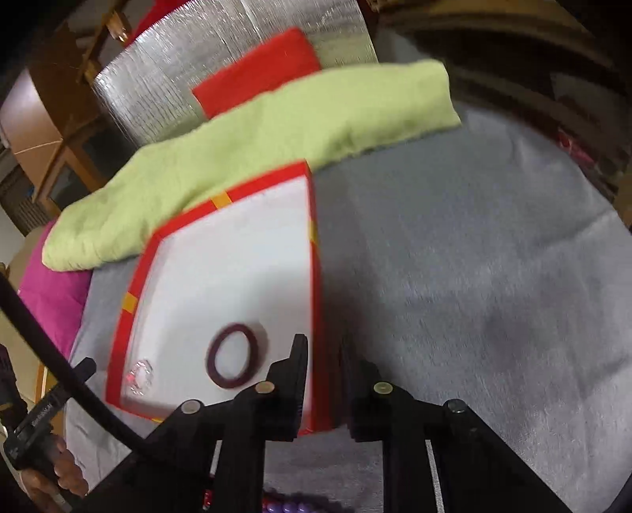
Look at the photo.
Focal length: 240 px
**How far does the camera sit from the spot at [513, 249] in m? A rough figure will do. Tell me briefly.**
The estimated depth of the spot at [513, 249] from the camera is 0.15 m.

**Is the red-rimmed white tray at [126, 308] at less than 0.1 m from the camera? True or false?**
False.

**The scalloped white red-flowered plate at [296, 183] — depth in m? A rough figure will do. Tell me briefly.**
I don't see a scalloped white red-flowered plate.

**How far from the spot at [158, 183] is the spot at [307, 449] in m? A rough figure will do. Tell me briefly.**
The spot at [158, 183] lies at a distance from the spot at [307, 449] of about 0.39 m.

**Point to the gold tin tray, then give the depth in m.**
I don't see any gold tin tray in this image.

